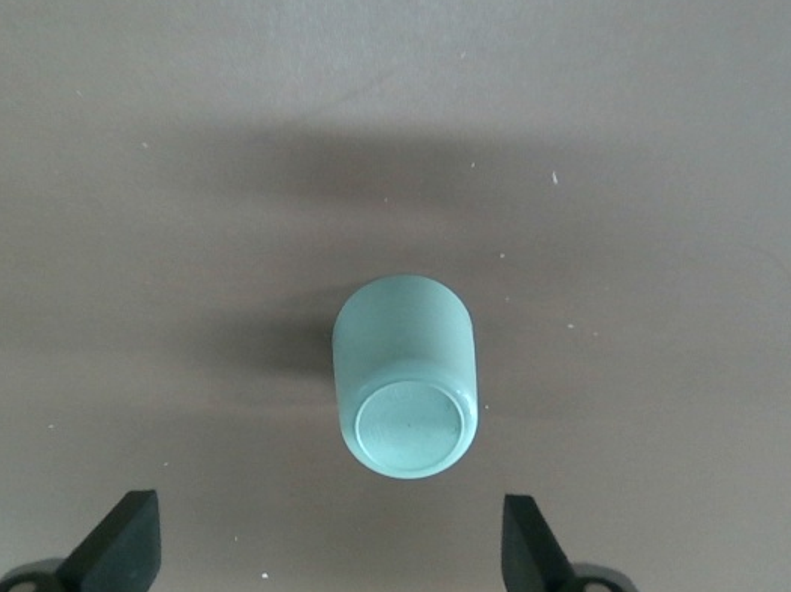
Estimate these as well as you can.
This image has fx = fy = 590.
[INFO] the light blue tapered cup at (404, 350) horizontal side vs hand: Right
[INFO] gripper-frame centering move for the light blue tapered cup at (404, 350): Right: 23 mm, then up: 28 mm
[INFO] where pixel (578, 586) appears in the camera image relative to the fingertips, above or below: Below
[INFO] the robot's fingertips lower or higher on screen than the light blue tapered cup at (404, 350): Lower
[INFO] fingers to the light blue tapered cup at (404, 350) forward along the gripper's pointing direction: 80 mm
